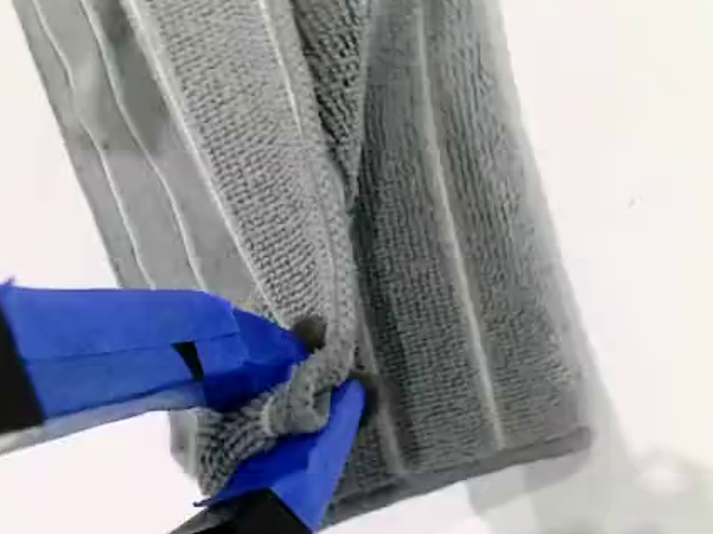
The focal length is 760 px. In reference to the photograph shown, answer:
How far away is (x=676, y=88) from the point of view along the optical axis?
0.539 feet

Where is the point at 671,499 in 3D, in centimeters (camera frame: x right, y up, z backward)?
(7.8, -5.7, -18.1)

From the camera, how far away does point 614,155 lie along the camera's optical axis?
171 millimetres

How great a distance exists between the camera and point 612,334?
0.177 metres

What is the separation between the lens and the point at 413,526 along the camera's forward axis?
0.211 m

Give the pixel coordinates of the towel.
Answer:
[417,192]

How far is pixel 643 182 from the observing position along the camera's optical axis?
0.558ft

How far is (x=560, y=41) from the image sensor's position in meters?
0.171

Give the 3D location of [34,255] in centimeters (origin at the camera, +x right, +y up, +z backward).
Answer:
(-10.1, 0.3, -25.0)

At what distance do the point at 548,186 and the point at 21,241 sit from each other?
0.168 metres

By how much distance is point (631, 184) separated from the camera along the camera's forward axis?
6.73 inches

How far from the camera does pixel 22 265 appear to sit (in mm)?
251

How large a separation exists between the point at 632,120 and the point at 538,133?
0.82 inches
